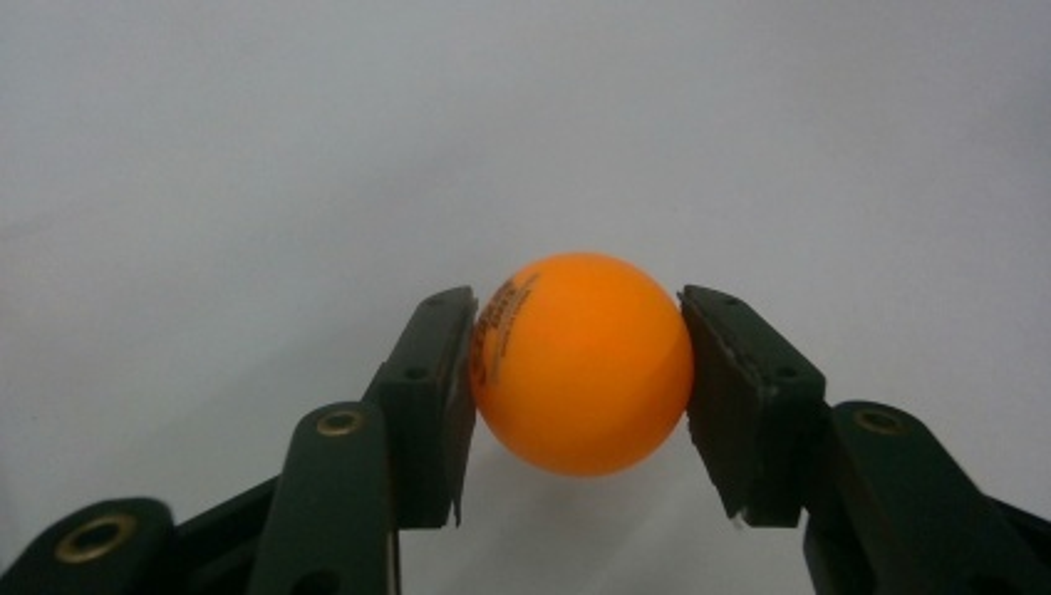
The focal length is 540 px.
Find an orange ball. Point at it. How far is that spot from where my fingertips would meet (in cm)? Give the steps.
Where the fingertips would meet: pixel (571, 333), depth ≈ 11.4 cm
Orange ball: pixel (581, 353), depth ≈ 7.0 cm
Forward = object depth − fingertip depth = 7.0 − 11.4 = -4.4 cm
Right of the fingertips ≈ -0.2 cm
Down from the fingertips ≈ 0.0 cm
Distance = √(forward² + right² + down²) = √((-4.4)² + (-0.2)² + 0.0²) = 4.4 cm
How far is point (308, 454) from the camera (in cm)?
6.2
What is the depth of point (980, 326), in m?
0.18
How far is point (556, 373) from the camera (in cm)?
7.1
